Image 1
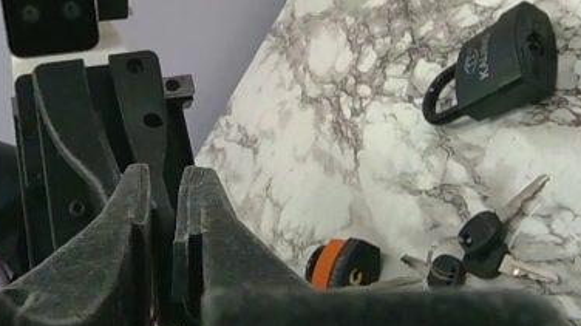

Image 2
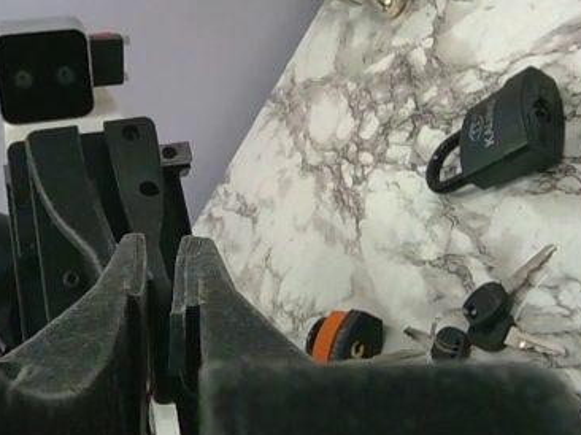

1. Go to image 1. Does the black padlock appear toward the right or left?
Right.
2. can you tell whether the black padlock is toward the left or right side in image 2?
Right.
